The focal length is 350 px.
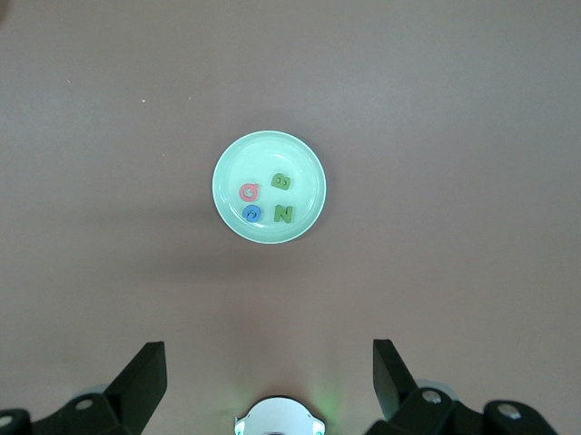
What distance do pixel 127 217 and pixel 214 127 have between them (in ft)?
0.779

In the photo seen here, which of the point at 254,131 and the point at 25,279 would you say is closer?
the point at 254,131

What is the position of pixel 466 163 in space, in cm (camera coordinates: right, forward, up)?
(30.6, 61.6, 9.8)

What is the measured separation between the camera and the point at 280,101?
0.603 m

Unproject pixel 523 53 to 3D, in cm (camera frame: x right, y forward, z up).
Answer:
(38.2, 57.6, 27.4)

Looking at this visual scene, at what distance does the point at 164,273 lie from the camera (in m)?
0.674

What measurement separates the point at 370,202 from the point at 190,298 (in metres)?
0.391

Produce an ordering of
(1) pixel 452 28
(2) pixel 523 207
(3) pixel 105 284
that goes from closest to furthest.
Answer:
(1) pixel 452 28
(2) pixel 523 207
(3) pixel 105 284

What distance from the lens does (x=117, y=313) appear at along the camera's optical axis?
695 mm

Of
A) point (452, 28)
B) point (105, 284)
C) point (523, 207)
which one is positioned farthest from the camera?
point (105, 284)

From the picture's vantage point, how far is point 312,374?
0.712 m

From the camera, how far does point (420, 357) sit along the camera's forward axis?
0.698 metres

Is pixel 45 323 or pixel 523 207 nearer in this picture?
pixel 523 207

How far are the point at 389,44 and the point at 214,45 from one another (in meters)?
0.292

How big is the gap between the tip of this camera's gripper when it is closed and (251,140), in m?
0.486

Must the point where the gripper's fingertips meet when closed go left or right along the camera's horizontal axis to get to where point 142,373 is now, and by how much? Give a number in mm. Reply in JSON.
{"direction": "left", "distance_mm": 43}

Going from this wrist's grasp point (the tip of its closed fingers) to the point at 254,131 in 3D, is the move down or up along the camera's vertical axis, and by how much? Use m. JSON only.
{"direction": "up", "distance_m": 0.213}

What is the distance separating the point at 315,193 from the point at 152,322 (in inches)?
16.29

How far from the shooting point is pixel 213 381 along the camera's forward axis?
2.368 feet

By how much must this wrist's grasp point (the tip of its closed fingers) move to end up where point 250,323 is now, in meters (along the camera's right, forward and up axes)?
(-0.073, 0.528, -0.146)

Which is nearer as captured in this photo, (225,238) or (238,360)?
(225,238)

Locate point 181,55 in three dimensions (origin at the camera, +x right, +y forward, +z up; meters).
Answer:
(-0.189, 0.591, 0.277)

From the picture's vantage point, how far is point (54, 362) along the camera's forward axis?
28.47 inches

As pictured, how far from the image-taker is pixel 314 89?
0.597 m

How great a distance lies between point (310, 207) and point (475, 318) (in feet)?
1.279

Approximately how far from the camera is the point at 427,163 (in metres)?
0.618

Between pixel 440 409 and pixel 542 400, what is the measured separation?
2.733 feet
